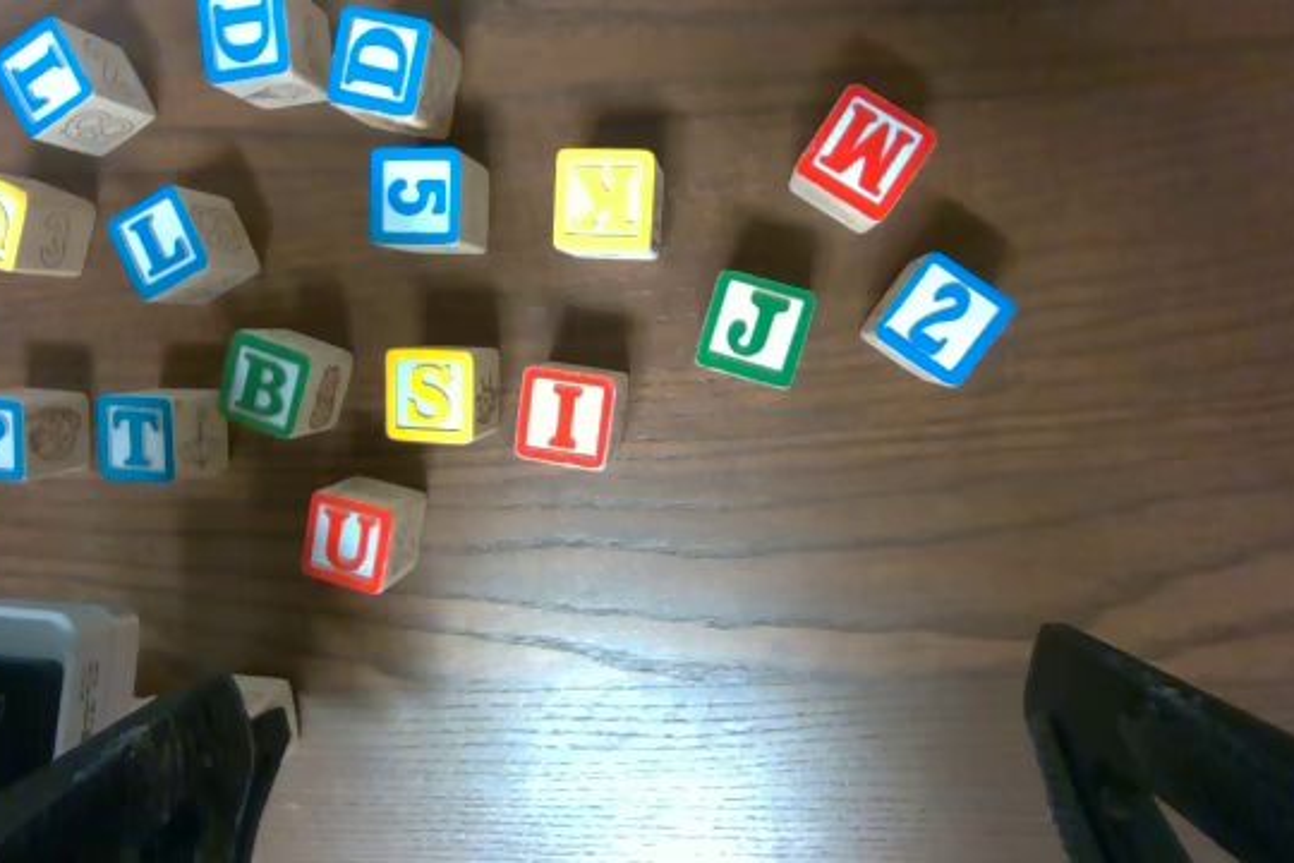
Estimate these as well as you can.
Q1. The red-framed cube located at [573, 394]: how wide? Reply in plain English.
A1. Just about 32 mm.

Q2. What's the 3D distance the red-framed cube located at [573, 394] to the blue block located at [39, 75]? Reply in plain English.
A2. They're about 213 mm apart.

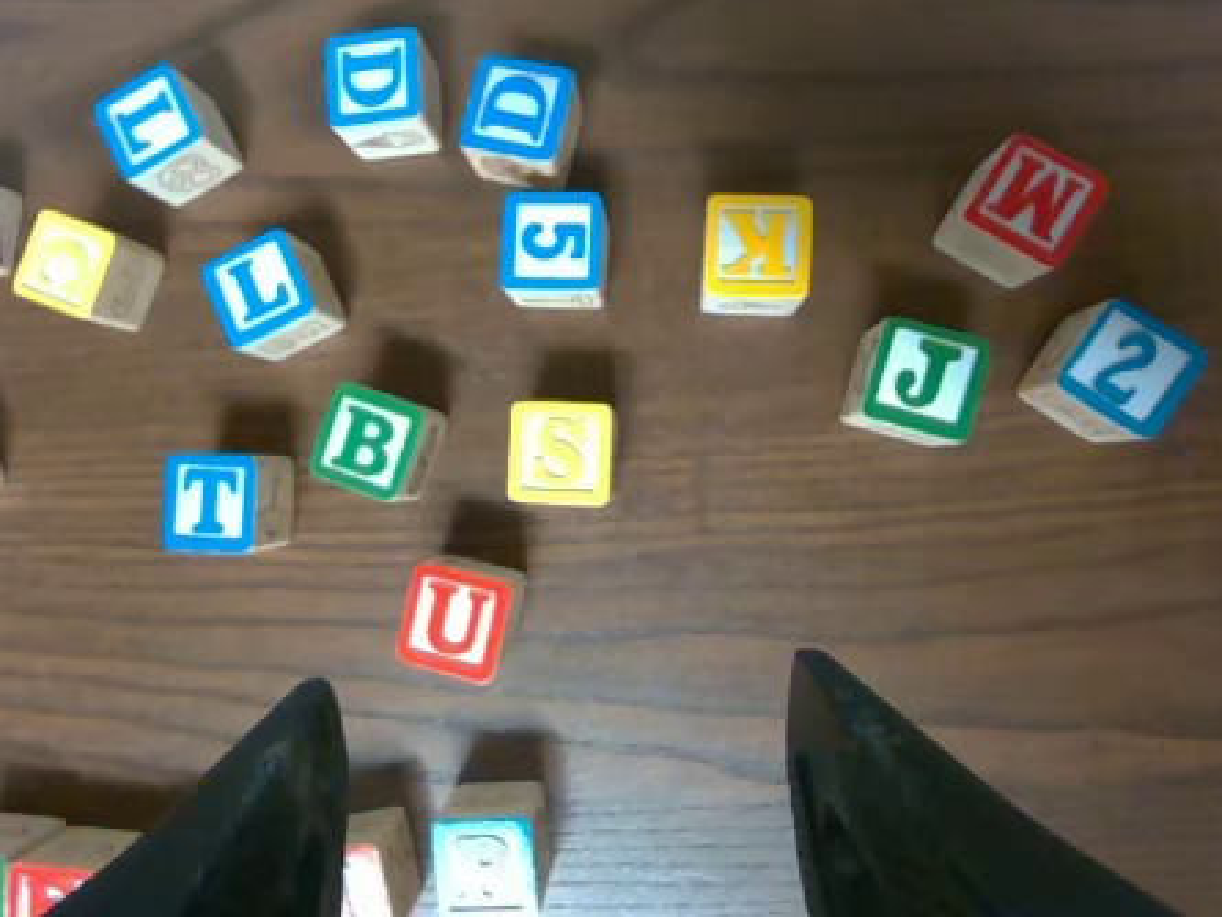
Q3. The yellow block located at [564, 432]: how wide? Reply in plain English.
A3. Just about 30 mm.

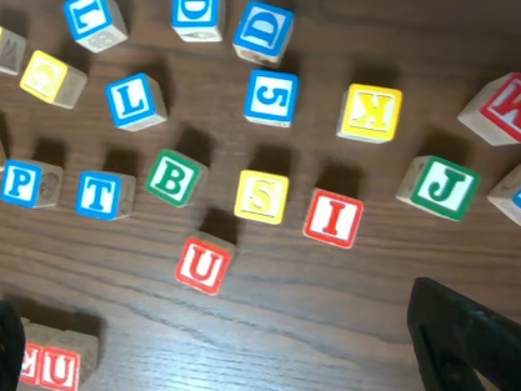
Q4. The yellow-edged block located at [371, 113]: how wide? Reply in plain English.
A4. Just about 31 mm.

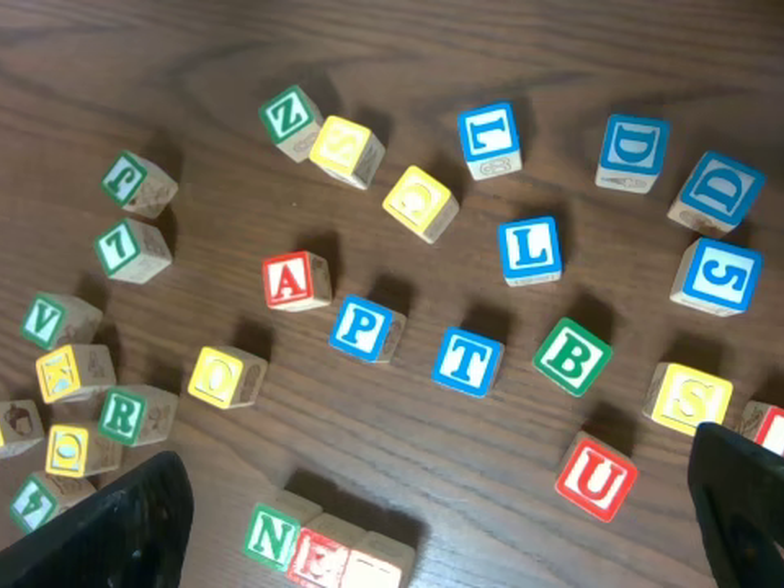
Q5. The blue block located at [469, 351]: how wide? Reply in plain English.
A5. Just about 31 mm.

